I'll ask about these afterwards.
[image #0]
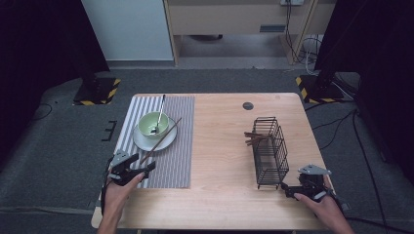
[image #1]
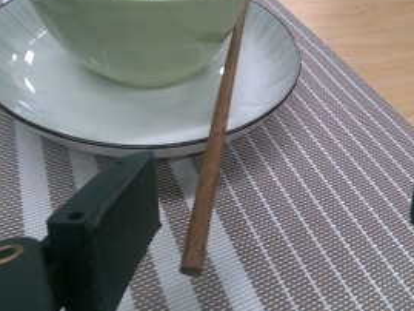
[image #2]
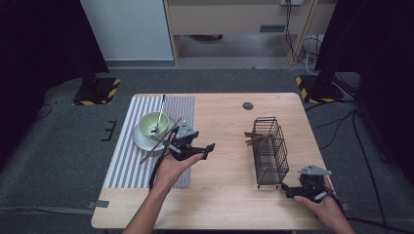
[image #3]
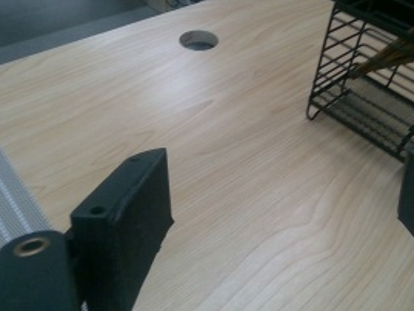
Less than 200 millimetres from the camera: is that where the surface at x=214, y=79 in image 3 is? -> no
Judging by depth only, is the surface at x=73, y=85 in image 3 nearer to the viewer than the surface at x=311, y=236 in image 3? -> no
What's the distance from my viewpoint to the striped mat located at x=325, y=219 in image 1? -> 162 millimetres
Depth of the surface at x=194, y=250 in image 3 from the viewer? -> 243 millimetres
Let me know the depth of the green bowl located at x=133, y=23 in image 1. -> 150 millimetres
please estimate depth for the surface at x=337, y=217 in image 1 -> 163 millimetres
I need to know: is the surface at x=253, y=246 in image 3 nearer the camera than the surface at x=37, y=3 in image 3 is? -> yes
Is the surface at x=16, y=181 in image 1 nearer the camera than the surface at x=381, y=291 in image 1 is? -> no
